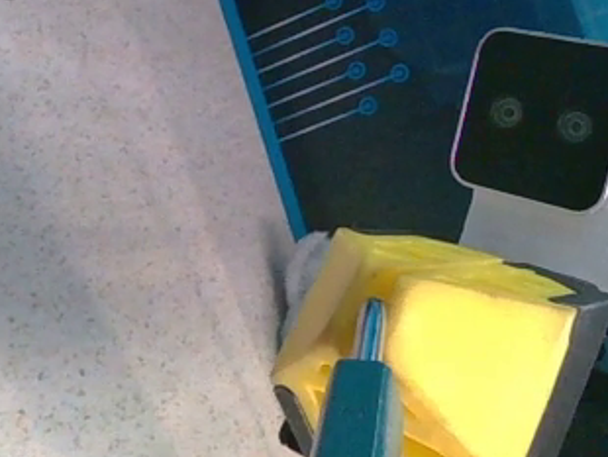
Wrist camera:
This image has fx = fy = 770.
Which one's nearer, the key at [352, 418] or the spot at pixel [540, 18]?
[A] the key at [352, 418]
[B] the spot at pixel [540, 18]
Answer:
[A]
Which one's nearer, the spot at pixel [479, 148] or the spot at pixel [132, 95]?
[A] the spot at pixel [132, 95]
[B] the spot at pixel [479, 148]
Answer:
[B]
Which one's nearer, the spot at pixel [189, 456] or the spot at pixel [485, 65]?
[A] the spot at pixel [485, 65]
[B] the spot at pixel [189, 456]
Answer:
[A]
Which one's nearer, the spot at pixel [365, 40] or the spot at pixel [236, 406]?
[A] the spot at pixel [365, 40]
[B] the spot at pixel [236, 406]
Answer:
[B]
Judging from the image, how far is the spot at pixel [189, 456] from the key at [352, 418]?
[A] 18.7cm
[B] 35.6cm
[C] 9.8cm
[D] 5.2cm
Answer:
[B]
